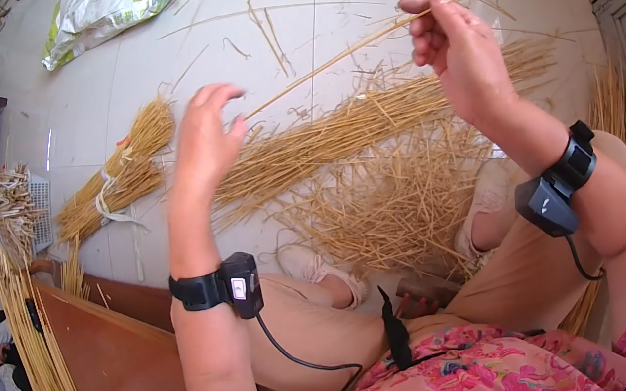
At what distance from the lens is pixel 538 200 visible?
0.659 feet

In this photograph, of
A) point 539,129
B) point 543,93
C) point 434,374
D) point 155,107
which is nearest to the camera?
point 539,129

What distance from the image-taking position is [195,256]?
291mm

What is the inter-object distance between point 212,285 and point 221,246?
0.504 metres

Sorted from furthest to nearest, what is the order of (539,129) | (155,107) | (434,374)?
(155,107)
(434,374)
(539,129)

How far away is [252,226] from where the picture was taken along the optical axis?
2.570 ft

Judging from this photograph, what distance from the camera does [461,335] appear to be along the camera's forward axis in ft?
1.141

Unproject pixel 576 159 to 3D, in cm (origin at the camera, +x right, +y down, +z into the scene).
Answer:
(22.4, -2.8, 18.5)

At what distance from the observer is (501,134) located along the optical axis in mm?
220

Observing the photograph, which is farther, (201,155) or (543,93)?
(543,93)

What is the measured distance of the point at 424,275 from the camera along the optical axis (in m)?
0.644

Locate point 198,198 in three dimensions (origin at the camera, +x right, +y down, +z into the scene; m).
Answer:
(-0.113, 0.004, 0.286)

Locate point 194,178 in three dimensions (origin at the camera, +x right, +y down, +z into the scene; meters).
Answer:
(-0.118, -0.016, 0.285)

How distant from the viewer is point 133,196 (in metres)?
0.830

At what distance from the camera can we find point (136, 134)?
0.811 metres

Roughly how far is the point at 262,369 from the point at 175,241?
9.20 inches

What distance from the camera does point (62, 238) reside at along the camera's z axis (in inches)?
35.48

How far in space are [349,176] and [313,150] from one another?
10.7 centimetres

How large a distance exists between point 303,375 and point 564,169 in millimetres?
417

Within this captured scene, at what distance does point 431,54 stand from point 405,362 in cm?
37.0

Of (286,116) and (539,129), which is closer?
(539,129)

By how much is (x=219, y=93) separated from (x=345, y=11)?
0.580 m

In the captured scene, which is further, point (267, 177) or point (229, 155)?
point (267, 177)
